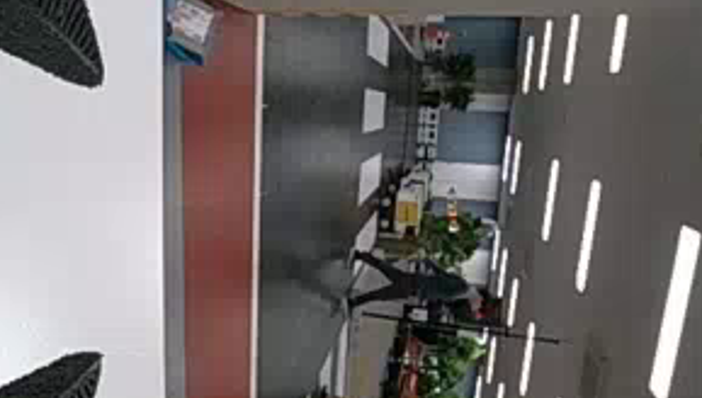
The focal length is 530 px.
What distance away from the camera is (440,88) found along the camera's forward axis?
503.97 inches

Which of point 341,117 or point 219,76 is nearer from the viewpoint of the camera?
point 219,76

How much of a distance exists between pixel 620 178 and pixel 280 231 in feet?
11.645

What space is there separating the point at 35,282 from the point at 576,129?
7.816m

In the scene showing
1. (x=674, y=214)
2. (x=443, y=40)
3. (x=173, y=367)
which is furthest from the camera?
(x=443, y=40)

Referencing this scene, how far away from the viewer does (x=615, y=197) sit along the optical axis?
5.441 meters

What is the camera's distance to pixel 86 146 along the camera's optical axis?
0.369 m

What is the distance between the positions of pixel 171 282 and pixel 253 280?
3.508 ft

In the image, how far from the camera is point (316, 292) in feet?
16.344

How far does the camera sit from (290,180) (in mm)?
3835

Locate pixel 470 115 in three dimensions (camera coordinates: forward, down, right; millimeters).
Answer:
(12632, -1947, 2750)

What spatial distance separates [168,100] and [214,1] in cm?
62.8

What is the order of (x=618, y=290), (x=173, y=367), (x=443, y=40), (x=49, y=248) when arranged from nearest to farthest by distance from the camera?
1. (x=49, y=248)
2. (x=173, y=367)
3. (x=618, y=290)
4. (x=443, y=40)

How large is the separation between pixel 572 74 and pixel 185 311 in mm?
7365

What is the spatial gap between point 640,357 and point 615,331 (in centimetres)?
68.0

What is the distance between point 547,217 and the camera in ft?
27.392

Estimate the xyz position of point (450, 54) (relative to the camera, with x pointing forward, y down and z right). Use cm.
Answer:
(1269.8, -338.5, 230.7)

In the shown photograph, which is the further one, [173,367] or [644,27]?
[644,27]

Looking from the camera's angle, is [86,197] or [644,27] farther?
[644,27]

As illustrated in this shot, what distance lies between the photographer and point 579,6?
2272mm

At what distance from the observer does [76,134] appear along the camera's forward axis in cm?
35.7

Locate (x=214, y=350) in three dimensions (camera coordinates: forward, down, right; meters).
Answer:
(2.743, 0.816, -0.731)

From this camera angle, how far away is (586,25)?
24.587 ft
